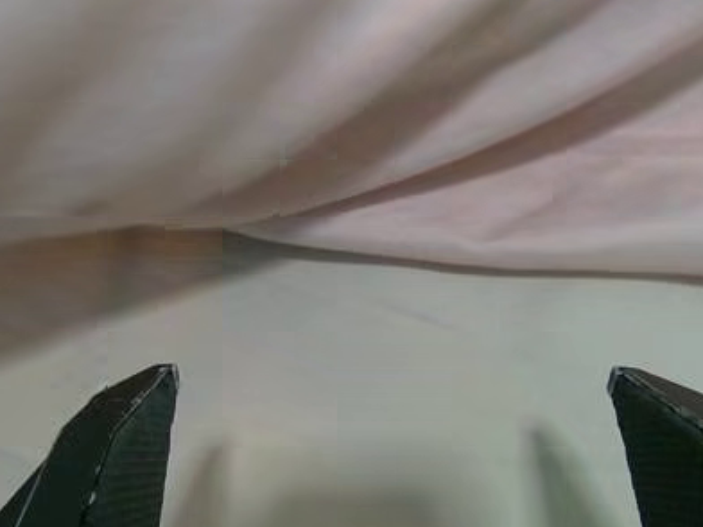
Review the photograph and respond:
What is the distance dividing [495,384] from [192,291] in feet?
0.280

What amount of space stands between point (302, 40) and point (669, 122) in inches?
4.15

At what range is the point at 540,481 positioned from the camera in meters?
0.150

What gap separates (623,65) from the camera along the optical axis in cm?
16.8

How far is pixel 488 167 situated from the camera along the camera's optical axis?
0.184 m

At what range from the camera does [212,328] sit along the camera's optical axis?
0.189 meters

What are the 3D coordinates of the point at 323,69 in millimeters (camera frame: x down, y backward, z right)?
(-34, -128, -5)

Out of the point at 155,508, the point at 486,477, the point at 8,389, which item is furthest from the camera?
the point at 8,389

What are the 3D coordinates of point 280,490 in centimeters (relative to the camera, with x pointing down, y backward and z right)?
(5.1, -16.2, -1.6)

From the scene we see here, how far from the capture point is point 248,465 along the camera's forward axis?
0.166 meters

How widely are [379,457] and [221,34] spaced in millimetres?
95

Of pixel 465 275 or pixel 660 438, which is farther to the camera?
pixel 465 275

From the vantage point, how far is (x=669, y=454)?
3.63 inches

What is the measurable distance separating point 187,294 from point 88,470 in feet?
0.394

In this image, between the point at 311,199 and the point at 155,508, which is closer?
the point at 155,508

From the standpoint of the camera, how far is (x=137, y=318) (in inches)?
7.83

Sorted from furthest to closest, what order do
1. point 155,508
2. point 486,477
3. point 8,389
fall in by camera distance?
point 8,389 → point 486,477 → point 155,508

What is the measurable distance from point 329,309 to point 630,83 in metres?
0.090

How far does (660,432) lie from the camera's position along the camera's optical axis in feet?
0.311

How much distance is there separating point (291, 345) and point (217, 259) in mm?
36

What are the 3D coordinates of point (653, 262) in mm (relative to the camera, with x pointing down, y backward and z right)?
(0, -169, 70)

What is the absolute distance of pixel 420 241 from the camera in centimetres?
18.2

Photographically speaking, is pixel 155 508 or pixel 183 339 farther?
pixel 183 339
